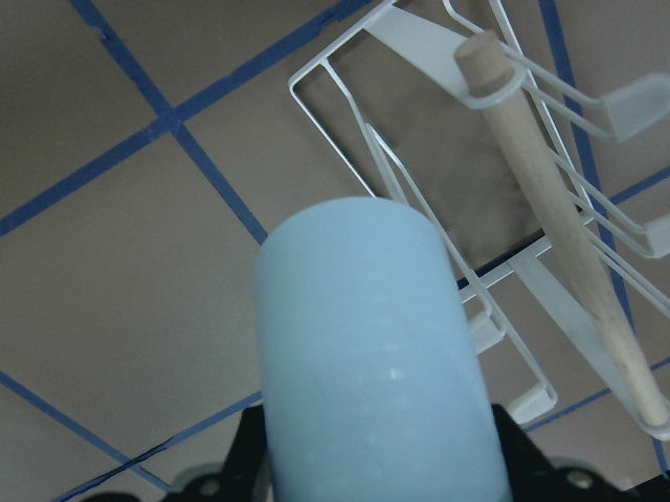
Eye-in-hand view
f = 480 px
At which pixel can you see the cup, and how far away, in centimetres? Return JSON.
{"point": [366, 315], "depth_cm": 13.4}
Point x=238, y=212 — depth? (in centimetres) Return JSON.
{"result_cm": 34.0}
